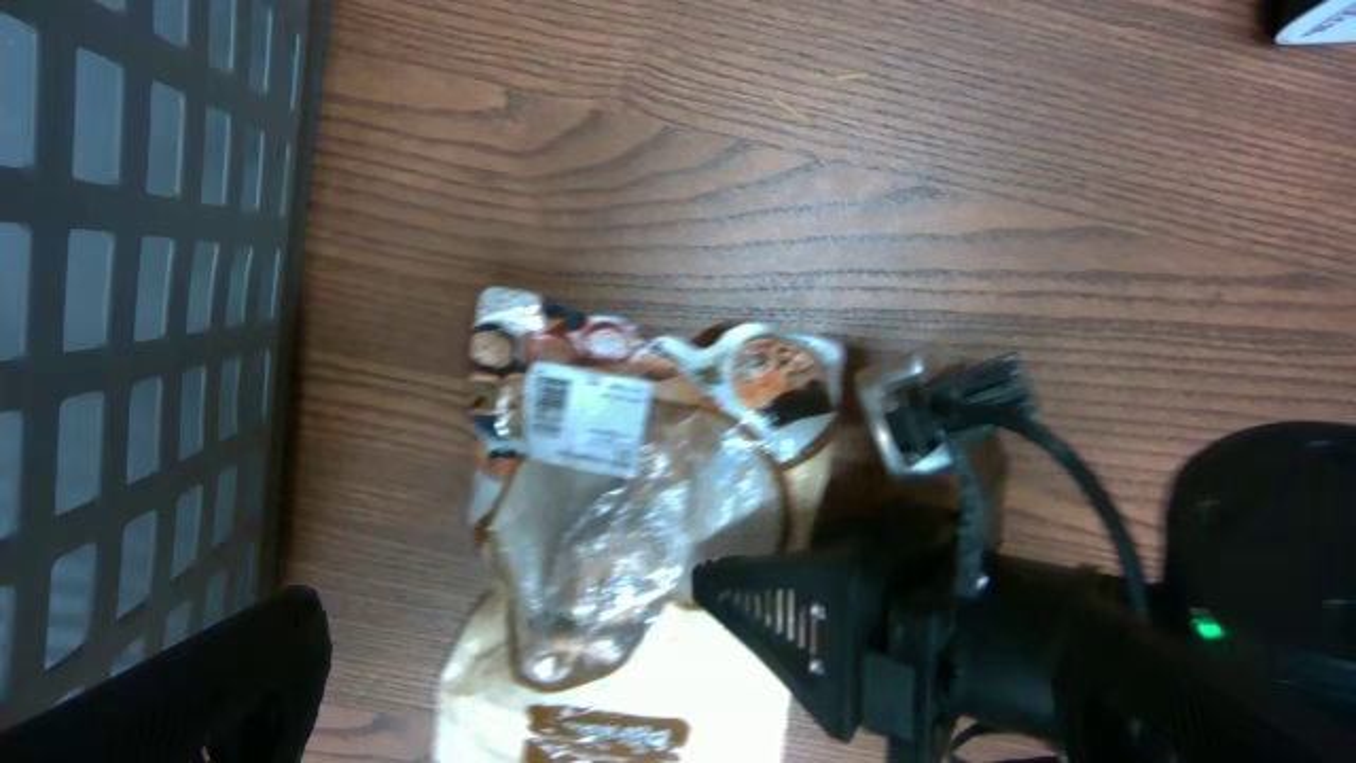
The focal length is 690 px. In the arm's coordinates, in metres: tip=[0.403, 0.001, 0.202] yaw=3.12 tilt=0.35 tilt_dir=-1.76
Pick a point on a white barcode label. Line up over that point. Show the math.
White barcode label: pixel (585, 405)
Spot straight below the gripper: (651, 417)
Gap right in the picture ~ -0.026 m
Gap up in the picture ~ 0.004 m
Picture right, in the arm's axes = (cos(yaw), sin(yaw)) = (cos(3.12), sin(3.12)) = (-1.000, 0.022)
Picture up, in the arm's axes = (-sin(yaw), cos(yaw)) = (-0.022, -1.000)
Move = gap right * picture right + gap up * picture up = -0.026 * (-1.000, 0.022) + 0.004 * (-0.022, -1.000) = (0.026, -0.005) m
Target = tip + move = (0.403, 0.001) + (0.026, -0.005) = (0.429, -0.004) m
Distance to move = sqrt(0.026**2 + (-0.005)**2) = 0.026 m
Lined up before the move (within 0.02 m)? 0.026 >= 0.02, so no
